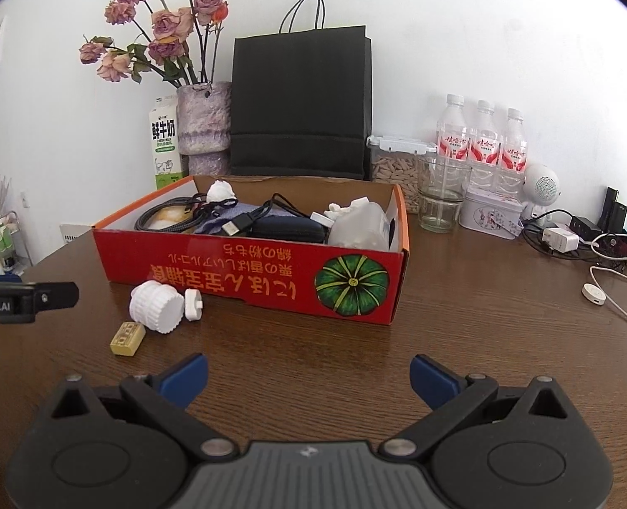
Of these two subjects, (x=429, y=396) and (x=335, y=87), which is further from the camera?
(x=335, y=87)

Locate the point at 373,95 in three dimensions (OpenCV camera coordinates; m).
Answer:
(0.119, -0.318, 0.551)

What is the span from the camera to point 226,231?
10.14 inches

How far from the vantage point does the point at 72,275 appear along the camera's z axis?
1.093 ft

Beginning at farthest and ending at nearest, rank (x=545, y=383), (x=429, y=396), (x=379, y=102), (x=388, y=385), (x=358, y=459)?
(x=379, y=102) → (x=388, y=385) → (x=429, y=396) → (x=545, y=383) → (x=358, y=459)

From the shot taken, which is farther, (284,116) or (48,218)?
(48,218)

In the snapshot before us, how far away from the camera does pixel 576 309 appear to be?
0.892 feet

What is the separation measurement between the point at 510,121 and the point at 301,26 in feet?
1.48

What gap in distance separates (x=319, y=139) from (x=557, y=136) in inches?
19.57

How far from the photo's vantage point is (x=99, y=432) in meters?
0.05

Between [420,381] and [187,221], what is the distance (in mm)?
294

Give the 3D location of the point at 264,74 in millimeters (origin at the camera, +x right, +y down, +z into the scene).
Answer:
(-87, -328, 490)

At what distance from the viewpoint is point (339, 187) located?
0.44 m

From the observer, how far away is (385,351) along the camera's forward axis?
23.0cm

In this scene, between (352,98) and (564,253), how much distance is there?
1.473ft

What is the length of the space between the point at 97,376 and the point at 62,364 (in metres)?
0.05

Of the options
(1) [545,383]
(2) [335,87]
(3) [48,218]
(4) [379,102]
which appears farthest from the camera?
(3) [48,218]

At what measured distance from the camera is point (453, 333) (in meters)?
0.25

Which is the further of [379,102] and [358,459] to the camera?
[379,102]

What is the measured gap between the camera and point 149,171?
0.77 m

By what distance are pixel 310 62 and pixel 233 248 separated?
0.39m

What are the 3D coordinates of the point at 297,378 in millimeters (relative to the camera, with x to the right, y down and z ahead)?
(-12, 87, 206)

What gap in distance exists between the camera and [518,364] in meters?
0.21
